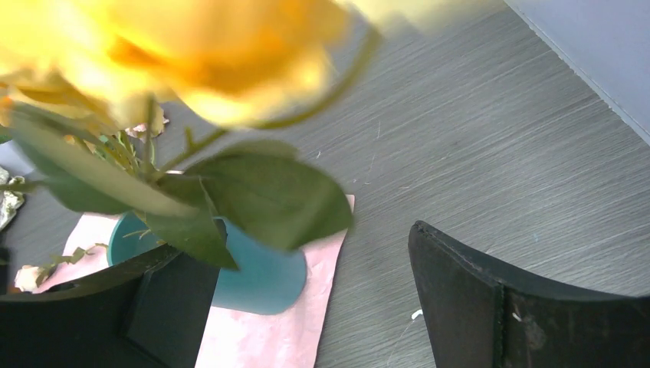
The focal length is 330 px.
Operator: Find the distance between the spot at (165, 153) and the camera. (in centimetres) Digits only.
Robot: 60.6
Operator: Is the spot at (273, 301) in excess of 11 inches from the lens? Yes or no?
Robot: Yes
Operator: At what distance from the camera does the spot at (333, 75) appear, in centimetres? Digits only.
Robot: 52.9
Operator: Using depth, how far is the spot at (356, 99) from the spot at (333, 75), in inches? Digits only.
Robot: 2.6
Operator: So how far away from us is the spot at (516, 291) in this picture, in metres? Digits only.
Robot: 0.069
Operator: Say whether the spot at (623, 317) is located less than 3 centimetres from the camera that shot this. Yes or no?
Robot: No
